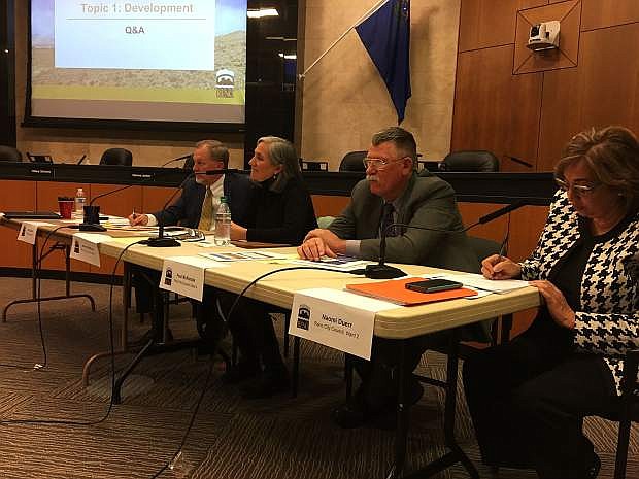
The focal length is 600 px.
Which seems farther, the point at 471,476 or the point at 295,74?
the point at 295,74

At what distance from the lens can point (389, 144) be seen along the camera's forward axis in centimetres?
209

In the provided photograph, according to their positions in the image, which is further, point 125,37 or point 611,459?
point 125,37

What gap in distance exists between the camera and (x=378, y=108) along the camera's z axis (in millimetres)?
6117

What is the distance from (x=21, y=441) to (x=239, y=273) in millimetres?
1075

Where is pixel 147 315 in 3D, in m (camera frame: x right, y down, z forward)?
(-1.07, 0.48, 3.76)

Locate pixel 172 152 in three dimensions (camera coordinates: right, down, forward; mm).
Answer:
(-1537, -906, 6293)

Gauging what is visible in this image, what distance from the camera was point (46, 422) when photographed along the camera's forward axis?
7.01 feet

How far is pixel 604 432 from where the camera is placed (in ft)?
7.29

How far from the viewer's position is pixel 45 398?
2.37 m

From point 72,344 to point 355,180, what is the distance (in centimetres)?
199

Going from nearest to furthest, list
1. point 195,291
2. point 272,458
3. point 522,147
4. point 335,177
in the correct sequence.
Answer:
point 195,291 → point 272,458 → point 335,177 → point 522,147

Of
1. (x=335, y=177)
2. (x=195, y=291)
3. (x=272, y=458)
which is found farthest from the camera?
(x=335, y=177)

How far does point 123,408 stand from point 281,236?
0.92 meters

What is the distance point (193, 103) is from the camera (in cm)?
609

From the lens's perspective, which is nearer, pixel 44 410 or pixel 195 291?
pixel 195 291

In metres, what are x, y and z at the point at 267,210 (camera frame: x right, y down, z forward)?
(-0.24, -0.13, 2.72)

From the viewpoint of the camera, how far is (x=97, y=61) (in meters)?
6.14

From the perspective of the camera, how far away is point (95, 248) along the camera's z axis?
211 centimetres

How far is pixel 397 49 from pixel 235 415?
4.51m

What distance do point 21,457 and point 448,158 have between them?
3298 mm

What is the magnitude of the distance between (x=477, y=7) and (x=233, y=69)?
94.7 inches

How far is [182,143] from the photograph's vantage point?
6.27m
